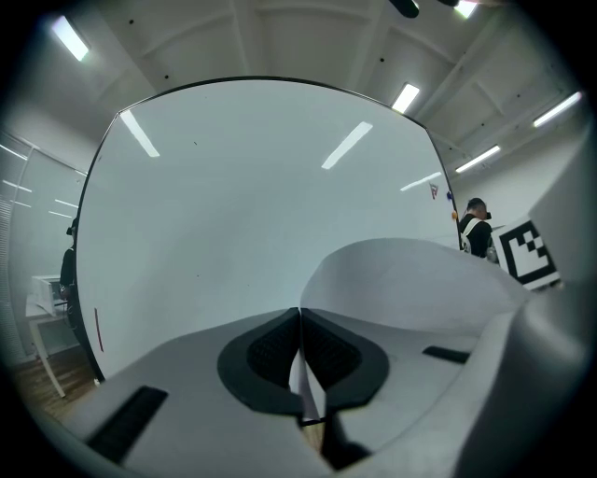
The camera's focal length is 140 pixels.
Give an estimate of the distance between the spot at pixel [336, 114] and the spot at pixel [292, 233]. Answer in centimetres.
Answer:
34 centimeters
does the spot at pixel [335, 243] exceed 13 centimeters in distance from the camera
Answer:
Yep
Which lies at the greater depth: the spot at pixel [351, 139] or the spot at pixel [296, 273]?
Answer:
The spot at pixel [351, 139]
